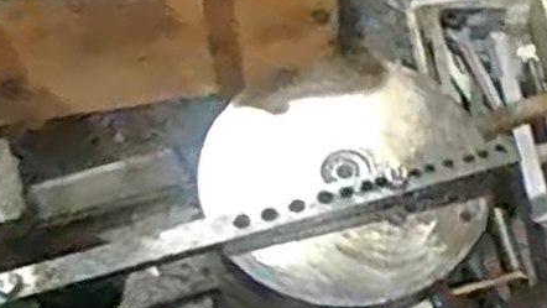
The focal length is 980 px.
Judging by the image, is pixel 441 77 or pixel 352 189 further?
pixel 441 77

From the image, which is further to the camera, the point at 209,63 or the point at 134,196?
the point at 209,63

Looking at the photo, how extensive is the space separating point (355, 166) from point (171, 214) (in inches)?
5.23

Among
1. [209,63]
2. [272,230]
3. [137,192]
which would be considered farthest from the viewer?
[209,63]

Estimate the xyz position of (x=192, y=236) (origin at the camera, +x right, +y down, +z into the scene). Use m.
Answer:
(-0.050, 0.051, 0.614)

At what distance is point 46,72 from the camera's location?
2.663 feet

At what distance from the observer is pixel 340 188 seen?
62.7 centimetres

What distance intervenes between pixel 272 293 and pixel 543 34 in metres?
0.393

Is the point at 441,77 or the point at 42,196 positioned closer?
the point at 42,196

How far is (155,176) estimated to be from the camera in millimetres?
681

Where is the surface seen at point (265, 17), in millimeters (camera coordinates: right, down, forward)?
(-6, -107, 781)

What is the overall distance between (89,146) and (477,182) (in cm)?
36.8

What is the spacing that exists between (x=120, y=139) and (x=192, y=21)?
0.141 m

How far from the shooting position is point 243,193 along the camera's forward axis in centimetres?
63.7

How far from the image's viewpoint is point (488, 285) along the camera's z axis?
2.397ft

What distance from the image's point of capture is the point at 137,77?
827 millimetres

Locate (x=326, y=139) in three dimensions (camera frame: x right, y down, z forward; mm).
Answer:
(36, -10, 662)

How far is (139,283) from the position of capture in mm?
659

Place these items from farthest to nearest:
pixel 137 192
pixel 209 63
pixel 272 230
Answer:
1. pixel 209 63
2. pixel 137 192
3. pixel 272 230

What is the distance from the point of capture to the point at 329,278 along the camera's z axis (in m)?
0.617

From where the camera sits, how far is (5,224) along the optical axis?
65.2cm

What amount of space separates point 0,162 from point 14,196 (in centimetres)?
2.4

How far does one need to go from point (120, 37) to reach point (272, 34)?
120 millimetres
